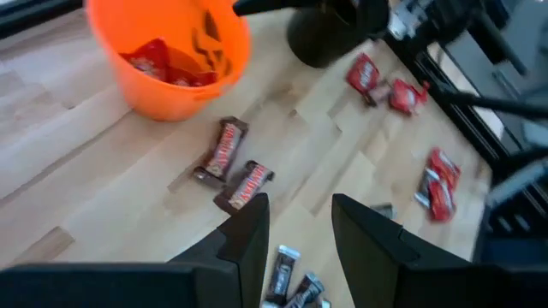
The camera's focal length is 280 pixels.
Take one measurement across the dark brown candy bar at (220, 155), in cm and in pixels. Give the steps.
True size: about 9.3 cm
Endpoints: (205, 183), (239, 121)
Size in the image = sqrt((239 - 205)^2 + (183 - 121)^2) = 71 px
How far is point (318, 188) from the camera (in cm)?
41.8
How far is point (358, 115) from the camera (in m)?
0.504
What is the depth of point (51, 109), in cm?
29.2
